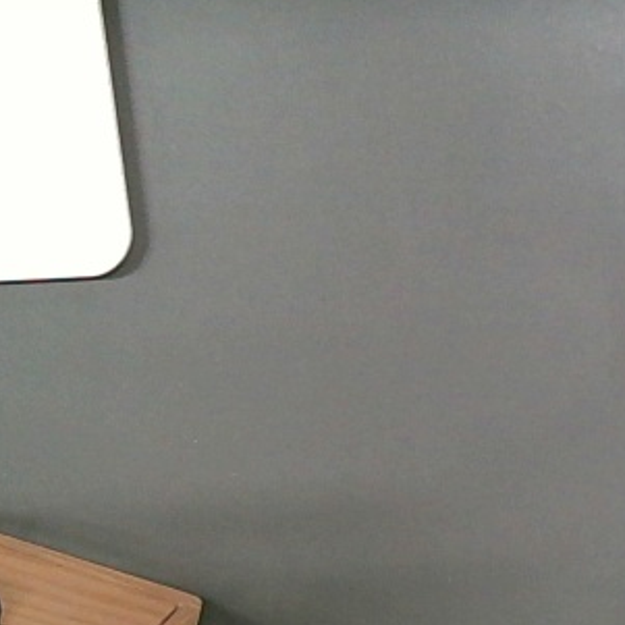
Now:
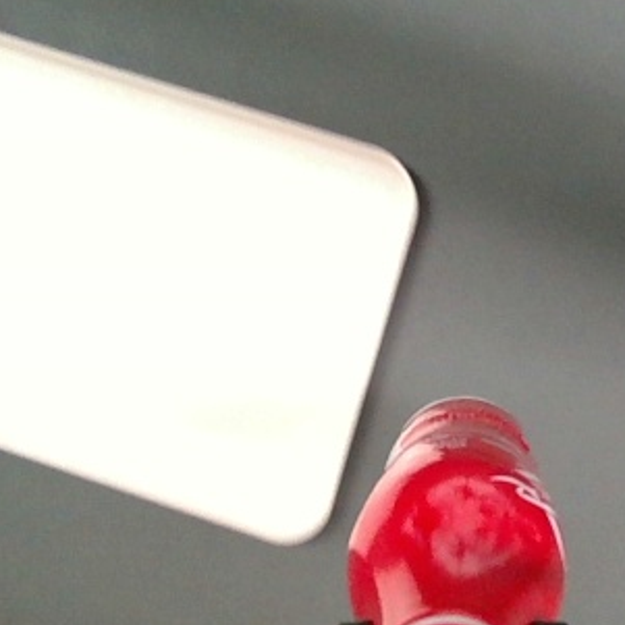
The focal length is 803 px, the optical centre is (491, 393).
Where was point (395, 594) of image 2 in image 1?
moved
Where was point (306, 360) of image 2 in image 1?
[47, 97]
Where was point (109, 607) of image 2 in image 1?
out of view
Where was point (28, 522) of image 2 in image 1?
out of view
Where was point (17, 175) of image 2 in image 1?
out of view
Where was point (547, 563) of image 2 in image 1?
moved
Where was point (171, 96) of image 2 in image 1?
out of view
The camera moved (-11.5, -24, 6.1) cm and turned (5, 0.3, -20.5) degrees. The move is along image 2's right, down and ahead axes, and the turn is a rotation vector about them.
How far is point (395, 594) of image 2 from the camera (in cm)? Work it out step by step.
In image 1: it moved, so can't triangulate
Depth by eye ~ 15.2 cm
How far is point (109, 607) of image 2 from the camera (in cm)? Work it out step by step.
In image 1: out of view, so can't triangulate
Depth by eye ~ 55.7 cm
